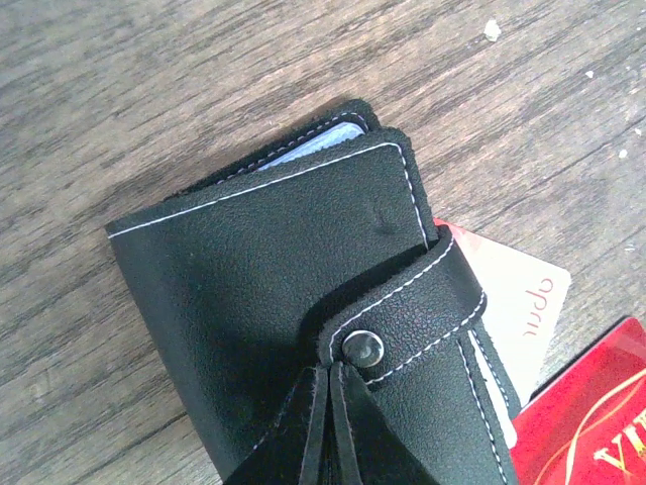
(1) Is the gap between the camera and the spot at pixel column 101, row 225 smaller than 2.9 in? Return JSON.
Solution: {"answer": false}
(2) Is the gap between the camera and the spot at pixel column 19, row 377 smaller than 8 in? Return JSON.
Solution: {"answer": true}
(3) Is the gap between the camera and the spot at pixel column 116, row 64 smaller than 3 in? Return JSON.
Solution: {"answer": false}
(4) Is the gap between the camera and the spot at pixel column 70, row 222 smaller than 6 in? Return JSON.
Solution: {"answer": true}
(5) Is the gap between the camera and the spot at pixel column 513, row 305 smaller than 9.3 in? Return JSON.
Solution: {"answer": true}
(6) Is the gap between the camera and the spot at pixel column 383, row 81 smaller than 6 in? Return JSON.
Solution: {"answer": true}
